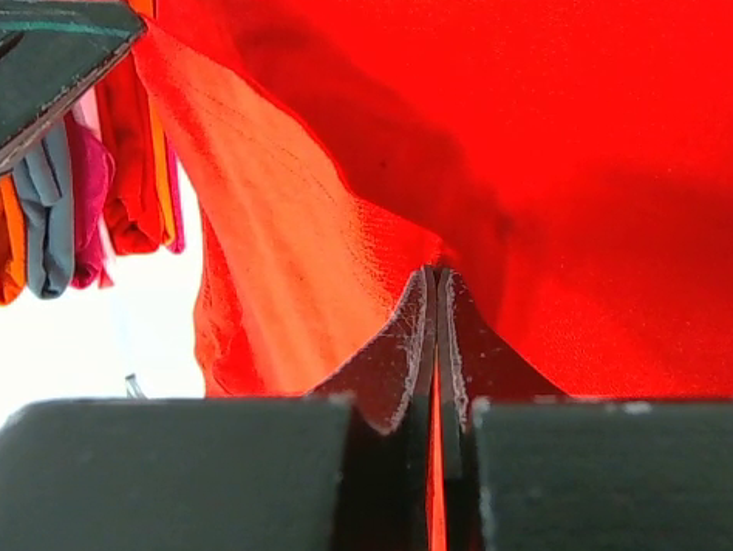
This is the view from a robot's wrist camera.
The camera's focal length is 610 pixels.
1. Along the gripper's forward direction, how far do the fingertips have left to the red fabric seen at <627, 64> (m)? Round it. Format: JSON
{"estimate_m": 0.02}
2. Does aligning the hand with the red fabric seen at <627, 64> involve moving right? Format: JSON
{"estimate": true}
